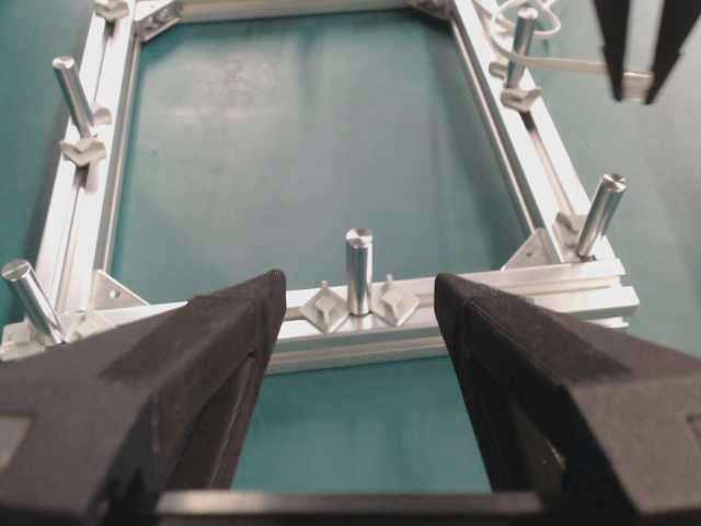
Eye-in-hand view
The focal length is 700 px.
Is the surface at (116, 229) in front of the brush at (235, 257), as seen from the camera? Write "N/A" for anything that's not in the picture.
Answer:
N/A
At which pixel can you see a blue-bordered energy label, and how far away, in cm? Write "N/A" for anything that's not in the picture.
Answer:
N/A
Does the pins at (358, 271) or the surface at (300, 270) sit farther from the camera? Write "N/A" for anything that's not in the picture.
Answer:
the surface at (300, 270)
